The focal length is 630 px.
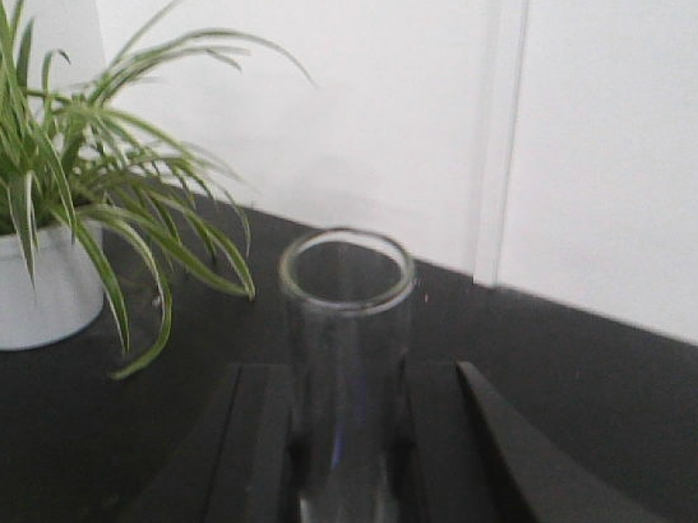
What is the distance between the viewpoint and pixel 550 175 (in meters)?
0.691

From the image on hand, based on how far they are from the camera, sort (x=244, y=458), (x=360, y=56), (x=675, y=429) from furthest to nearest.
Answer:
(x=360, y=56) → (x=675, y=429) → (x=244, y=458)

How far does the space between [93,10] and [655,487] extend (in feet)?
3.391

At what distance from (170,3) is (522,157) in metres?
0.577

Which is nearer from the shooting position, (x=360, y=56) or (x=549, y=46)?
(x=549, y=46)

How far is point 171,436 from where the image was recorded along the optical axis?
531 millimetres

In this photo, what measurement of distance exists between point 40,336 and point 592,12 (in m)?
0.631

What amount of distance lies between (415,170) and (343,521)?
2.328 feet

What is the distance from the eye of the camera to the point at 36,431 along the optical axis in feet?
1.746

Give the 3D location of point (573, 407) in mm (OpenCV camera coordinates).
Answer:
(201, 131, 573)

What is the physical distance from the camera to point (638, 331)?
686mm

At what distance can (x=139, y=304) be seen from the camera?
72.0 cm

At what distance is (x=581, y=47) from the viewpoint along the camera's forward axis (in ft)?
2.051

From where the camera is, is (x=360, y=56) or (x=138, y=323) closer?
(x=138, y=323)

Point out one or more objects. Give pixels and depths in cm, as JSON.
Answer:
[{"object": "potted plant", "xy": [14, 211], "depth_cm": 46.2}]

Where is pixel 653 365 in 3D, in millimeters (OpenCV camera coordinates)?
(302, 103, 633)

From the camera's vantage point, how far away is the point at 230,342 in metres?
0.655

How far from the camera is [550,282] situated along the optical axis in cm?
73.9
